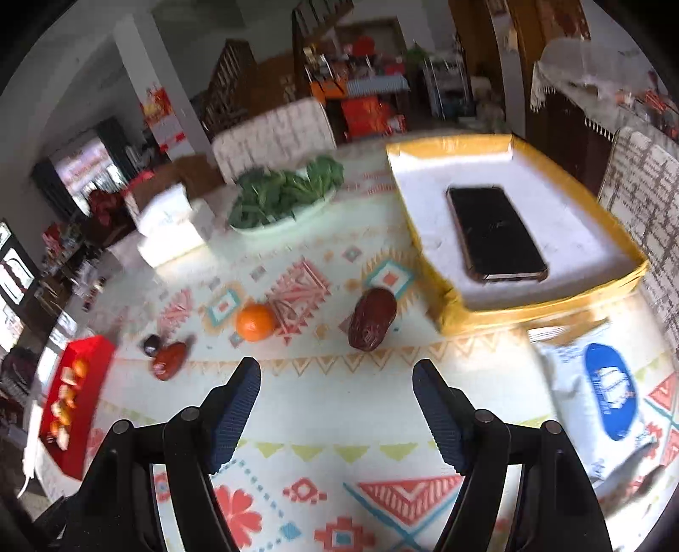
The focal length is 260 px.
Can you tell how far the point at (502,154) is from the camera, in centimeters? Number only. 31.8
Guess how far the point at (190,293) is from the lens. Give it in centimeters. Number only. 31.6
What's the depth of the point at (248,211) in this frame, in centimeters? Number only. 33.9
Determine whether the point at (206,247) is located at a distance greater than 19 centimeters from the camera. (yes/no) Yes.
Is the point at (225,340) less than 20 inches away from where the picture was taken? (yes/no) Yes.
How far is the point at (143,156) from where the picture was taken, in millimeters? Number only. 2042
